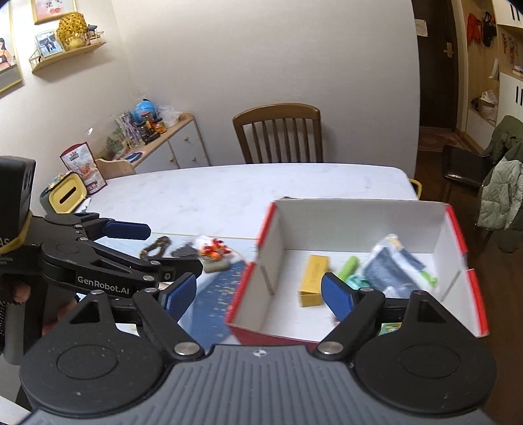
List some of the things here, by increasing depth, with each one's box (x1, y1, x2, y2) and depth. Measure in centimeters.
- blue white plastic packet: [361, 234, 437, 298]; 30.4 cm
- yellow box: [299, 255, 329, 307]; 32.3 cm
- white red box: [226, 198, 488, 345]; 33.7 cm
- green cylindrical object: [337, 256, 359, 282]; 35.6 cm
- red orange toy: [199, 238, 231, 261]; 42.6 cm
- dark brown bracelet: [139, 236, 172, 260]; 51.4 cm
- yellow black container: [40, 172, 87, 213]; 74.2 cm
- brown wooden chair: [233, 103, 323, 164]; 123.1 cm
- blue globe: [133, 99, 157, 124]; 124.1 cm

